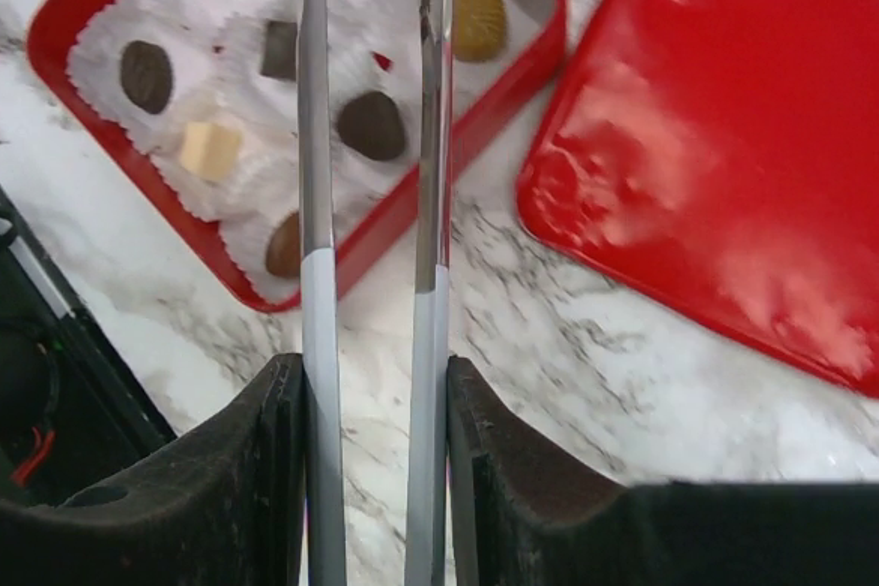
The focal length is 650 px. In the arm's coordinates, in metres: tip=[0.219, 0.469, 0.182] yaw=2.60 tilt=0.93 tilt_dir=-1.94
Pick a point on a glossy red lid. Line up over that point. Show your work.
Glossy red lid: at (797, 131)
Spot straight below the gripper: (472, 337)
Gap right in the image ≈ 0.138 m
Gap up in the image ≈ 0.087 m
Image right, in the arm's axes = (cos(yaw), sin(yaw)) = (cos(2.60), sin(2.60)) = (-0.857, 0.516)
Image up, in the arm's axes = (-sin(yaw), cos(yaw)) = (-0.516, -0.857)
Move = gap right × image right + gap up × image up = 0.138 × (-0.857, 0.516) + 0.087 × (-0.516, -0.857) = (-0.163, -0.003) m
Target = tip + move = (0.219, 0.469) + (-0.163, -0.003) = (0.056, 0.466) m
Distance to move = √((-0.163)² + (-0.003)²) = 0.163 m
Lined up before moving (within 0.02 m)? 0.163 ≥ 0.02, so no
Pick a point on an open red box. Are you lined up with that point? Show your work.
Open red box: at (51, 38)
Spot straight below the gripper: (472, 337)
Gap right in the image ≈ -0.192 m
Gap up in the image ≈ 0.145 m
Image right, in the arm's axes = (cos(yaw), sin(yaw)) = (cos(2.60), sin(2.60)) = (-0.857, 0.516)
Image up, in the arm's axes = (-sin(yaw), cos(yaw)) = (-0.516, -0.857)
Move = gap right × image right + gap up × image up = -0.192 × (-0.857, 0.516) + 0.145 × (-0.516, -0.857) = (0.090, -0.223) m
Target = tip + move = (0.219, 0.469) + (0.090, -0.223) = (0.309, 0.246) m
Distance to move = √(0.090² + (-0.223)²) = 0.240 m
Lined up (within 0.02 m)? 0.240 ≥ 0.02, so no
